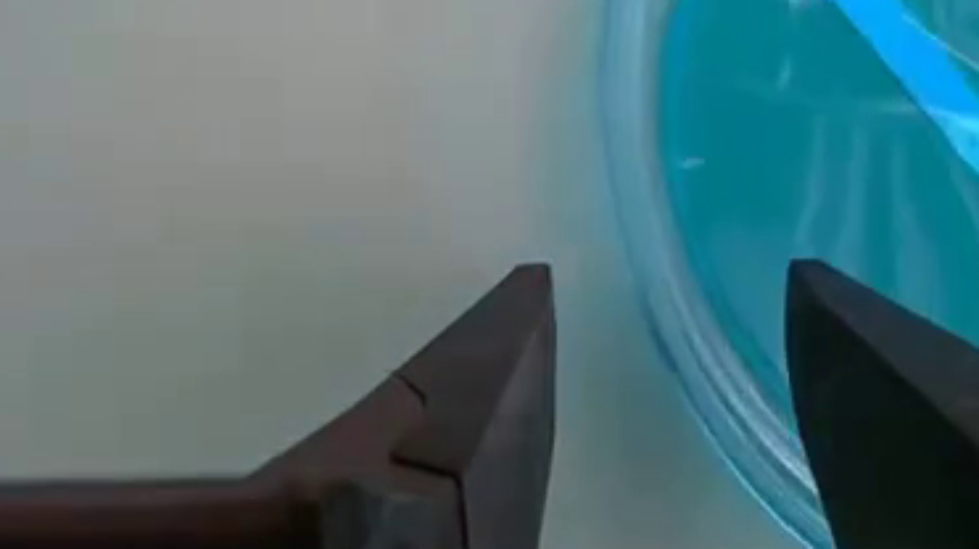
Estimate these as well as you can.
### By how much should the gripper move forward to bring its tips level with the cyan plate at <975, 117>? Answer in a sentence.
Depth-wise, along the approach, the cyan plate at <975, 117> lies in front of the fingers by 4.8 centimeters.

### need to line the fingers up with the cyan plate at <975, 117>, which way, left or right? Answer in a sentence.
Aligning the TCP with the cyan plate at <975, 117> requires a shift to the right.

